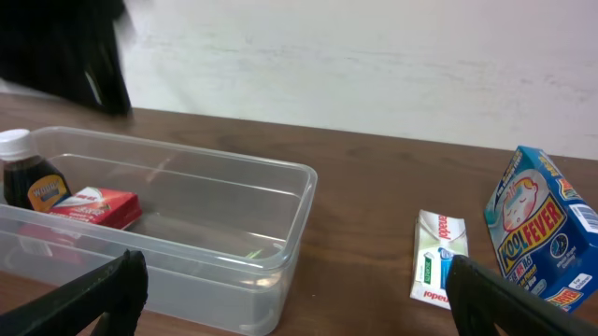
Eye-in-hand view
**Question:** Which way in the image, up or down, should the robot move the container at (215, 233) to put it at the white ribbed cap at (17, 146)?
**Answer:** up

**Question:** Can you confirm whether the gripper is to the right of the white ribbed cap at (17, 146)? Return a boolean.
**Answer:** true

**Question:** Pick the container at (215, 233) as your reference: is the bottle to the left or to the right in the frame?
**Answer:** left

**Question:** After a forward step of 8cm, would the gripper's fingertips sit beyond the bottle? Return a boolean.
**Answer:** false

